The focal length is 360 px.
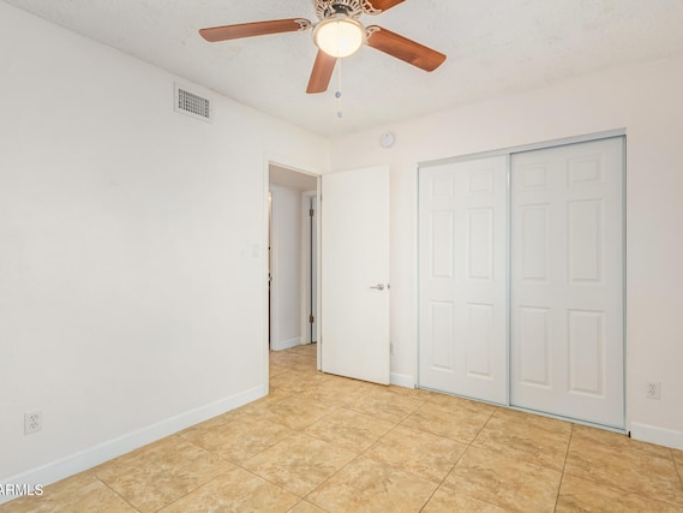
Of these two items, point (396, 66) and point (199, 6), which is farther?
point (396, 66)

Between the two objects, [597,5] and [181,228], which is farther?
[181,228]

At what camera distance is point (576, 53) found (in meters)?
2.29

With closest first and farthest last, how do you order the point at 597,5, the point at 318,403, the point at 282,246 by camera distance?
the point at 597,5
the point at 318,403
the point at 282,246

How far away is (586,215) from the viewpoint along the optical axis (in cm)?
261

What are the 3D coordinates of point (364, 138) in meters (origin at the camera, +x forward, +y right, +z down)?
(3.69, 0.23, -1.21)

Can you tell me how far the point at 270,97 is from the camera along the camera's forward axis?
2.92 m

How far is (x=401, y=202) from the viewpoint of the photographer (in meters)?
3.45

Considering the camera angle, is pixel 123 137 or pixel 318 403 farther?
pixel 318 403

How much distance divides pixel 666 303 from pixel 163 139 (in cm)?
351

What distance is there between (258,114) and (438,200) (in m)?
1.78

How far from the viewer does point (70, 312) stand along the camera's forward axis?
6.71 feet

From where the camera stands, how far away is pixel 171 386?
2.53 m

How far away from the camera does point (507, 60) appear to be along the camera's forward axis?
237 cm

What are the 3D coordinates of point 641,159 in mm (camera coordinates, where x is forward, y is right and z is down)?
(2382, 1992, -646)

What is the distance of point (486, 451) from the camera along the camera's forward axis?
7.40 ft

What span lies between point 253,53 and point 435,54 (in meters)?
1.19

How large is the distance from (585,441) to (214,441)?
2454 mm

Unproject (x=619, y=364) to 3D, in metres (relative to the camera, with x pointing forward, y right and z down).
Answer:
(2.50, 1.94, 0.75)

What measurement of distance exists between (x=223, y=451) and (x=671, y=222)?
3.20 m

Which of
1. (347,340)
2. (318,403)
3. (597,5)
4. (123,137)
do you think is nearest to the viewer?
(597,5)

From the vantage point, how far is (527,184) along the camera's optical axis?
285 centimetres

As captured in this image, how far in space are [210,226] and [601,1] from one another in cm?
275
